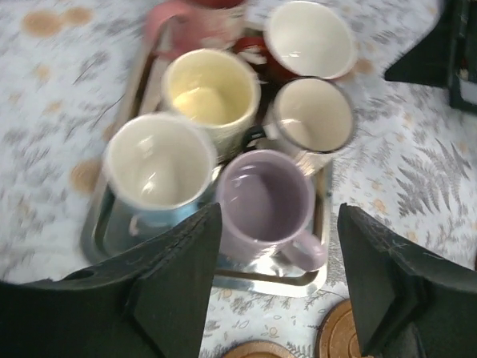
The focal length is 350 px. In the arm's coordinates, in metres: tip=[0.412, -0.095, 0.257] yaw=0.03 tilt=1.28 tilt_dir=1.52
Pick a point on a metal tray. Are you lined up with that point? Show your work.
Metal tray: pixel (268, 276)
Spot straight below the gripper: (222, 273)
Error right in the image ≈ 0.051 m
Error up in the image ≈ -0.003 m
Image right, in the arm's axes = (cos(yaw), sin(yaw)) = (cos(0.03), sin(0.03)) = (1.000, 0.030)
Image up, in the arm's axes = (-sin(yaw), cos(yaw)) = (-0.030, 1.000)
Move = error right × image right + error up × image up = 0.051 × (1.000, 0.030) + (-0.003) × (-0.030, 1.000) = (0.051, -0.001) m
Goal = tip + move = (0.412, -0.095) + (0.051, -0.001) = (0.463, -0.096) m
Length of the move = √(0.051² + (-0.001)²) = 0.051 m
Lined up (within 0.02 m)? 0.051 ≥ 0.02, so no
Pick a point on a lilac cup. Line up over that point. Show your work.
Lilac cup: pixel (263, 190)
Spot straight below the gripper: (222, 273)
Error right in the image ≈ 0.030 m
Error up in the image ≈ 0.075 m
Image right, in the arm's axes = (cos(yaw), sin(yaw)) = (cos(0.03), sin(0.03)) = (1.000, 0.030)
Image up, in the arm's axes = (-sin(yaw), cos(yaw)) = (-0.030, 1.000)
Move = error right × image right + error up × image up = 0.030 × (1.000, 0.030) + 0.075 × (-0.030, 1.000) = (0.028, 0.076) m
Goal = tip + move = (0.412, -0.095) + (0.028, 0.076) = (0.440, -0.019) m
Length of the move = √(0.028² + 0.076²) = 0.081 m
Lined up already (within 0.02 m)? 0.081 ≥ 0.02, so no
